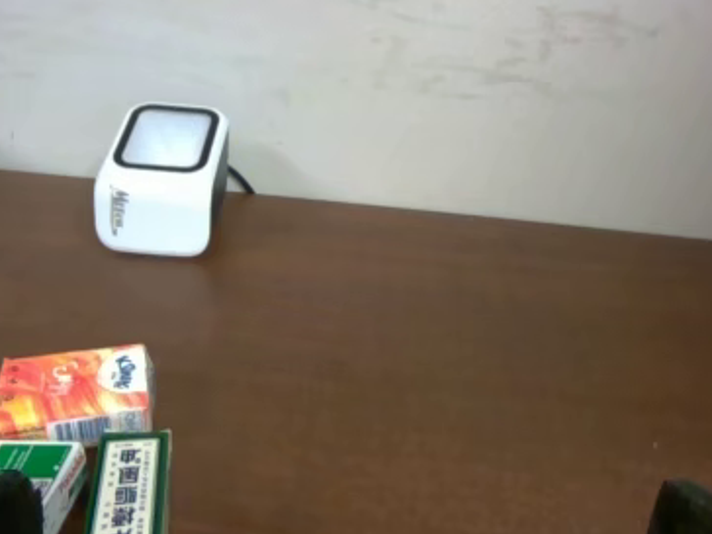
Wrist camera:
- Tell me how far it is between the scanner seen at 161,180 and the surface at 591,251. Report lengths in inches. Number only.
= 15.1
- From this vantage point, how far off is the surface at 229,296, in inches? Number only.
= 18.2
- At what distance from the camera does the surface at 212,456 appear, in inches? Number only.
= 12.8
